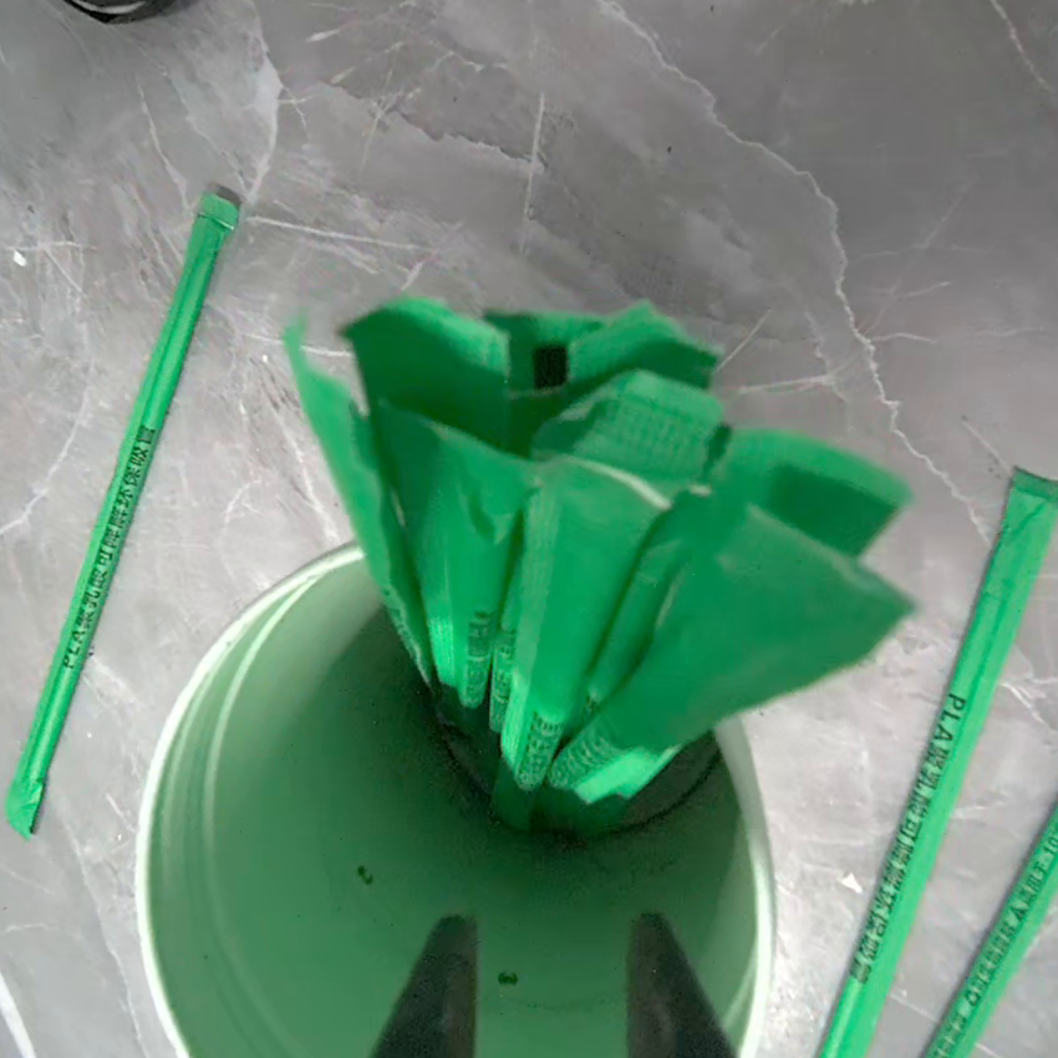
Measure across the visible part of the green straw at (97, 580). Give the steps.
True size ≈ 23.5 cm
Endpoints: (16, 830), (223, 197)
Apparent size = √((223 - 16)² + (830 - 197)²) = 666 px
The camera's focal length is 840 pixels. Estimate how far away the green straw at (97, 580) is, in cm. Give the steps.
Distance from the camera = focal length × true size / apparent size = 840 × 23.5 / 666 = 29.6 cm
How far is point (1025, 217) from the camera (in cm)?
25.0
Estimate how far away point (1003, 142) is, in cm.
25.0
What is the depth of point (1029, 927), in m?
0.25
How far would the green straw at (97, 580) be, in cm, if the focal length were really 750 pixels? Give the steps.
Distance from the camera = focal length × true size / apparent size = 750 × 23.5 / 666 = 26.5 cm
